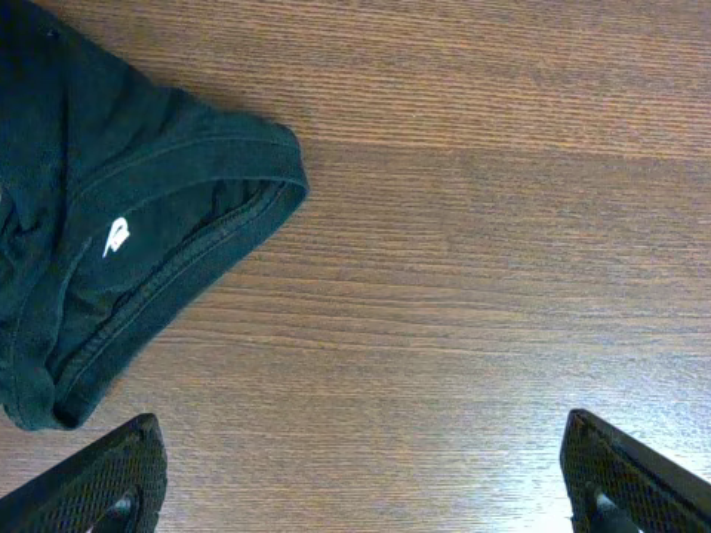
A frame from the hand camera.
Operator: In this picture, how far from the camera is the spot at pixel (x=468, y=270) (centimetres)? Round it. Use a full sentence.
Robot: From the viewpoint of this photo, the spot at pixel (x=468, y=270) is 24 centimetres away.
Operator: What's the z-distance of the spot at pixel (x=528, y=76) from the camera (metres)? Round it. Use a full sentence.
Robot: The spot at pixel (x=528, y=76) lies at roughly 0.24 metres from the camera.
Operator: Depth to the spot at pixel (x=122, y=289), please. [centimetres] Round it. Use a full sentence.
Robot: The range from the camera to the spot at pixel (x=122, y=289) is 22 centimetres.
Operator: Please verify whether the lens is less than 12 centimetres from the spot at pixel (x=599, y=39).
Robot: no
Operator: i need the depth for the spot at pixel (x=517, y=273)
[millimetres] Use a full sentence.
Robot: Looking through the camera, the spot at pixel (x=517, y=273) is about 244 millimetres away.
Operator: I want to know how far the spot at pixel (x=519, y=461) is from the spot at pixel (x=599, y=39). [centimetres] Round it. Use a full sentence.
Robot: The distance of the spot at pixel (x=519, y=461) from the spot at pixel (x=599, y=39) is about 22 centimetres.
